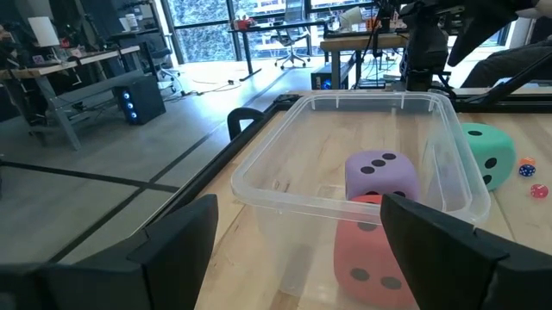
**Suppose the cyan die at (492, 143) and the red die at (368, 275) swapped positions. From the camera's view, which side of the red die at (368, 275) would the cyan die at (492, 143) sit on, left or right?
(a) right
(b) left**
(b) left

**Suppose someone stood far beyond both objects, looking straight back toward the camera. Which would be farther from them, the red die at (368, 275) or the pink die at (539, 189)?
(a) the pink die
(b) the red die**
(b) the red die

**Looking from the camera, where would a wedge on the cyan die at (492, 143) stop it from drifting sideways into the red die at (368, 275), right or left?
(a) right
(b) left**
(b) left

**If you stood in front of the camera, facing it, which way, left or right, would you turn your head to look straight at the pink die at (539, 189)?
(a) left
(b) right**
(a) left

